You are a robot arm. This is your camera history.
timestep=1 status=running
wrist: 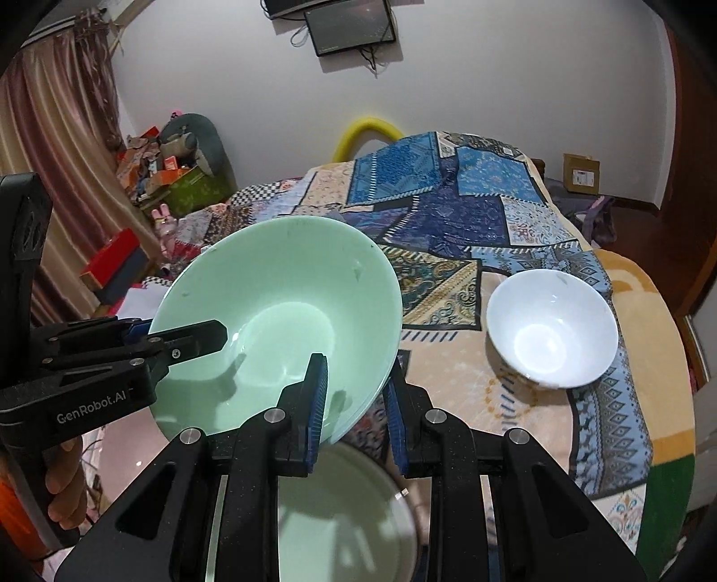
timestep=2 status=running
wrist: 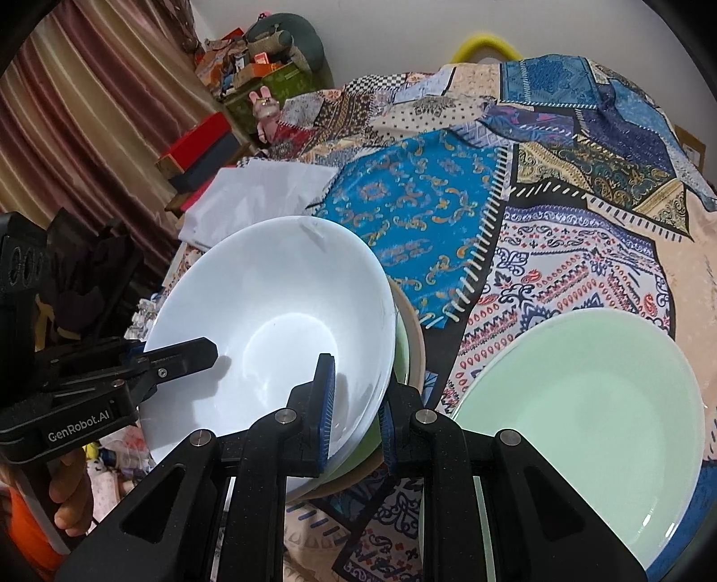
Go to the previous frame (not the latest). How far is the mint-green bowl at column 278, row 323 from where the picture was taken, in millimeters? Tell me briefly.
The depth is 178 millimetres.
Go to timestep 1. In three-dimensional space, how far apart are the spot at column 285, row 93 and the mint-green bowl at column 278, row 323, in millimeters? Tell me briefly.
I'd say 1556 millimetres.
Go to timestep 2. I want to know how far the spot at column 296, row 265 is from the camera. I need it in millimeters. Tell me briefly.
That's 153 millimetres.
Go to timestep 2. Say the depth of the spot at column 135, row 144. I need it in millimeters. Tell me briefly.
That's 959 millimetres.
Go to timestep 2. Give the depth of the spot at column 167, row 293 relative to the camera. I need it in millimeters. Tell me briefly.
Depth: 618 millimetres.
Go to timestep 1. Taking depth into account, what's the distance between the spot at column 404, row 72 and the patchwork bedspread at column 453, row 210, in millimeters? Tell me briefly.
About 1131 millimetres apart.
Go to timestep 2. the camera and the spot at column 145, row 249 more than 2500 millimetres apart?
no
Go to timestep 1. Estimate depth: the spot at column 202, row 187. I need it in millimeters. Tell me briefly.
Maybe 1408 millimetres.
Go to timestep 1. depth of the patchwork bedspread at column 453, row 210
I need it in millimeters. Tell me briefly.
453 millimetres, roughly.
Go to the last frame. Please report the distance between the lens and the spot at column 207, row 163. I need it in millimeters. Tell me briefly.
793 millimetres or so.
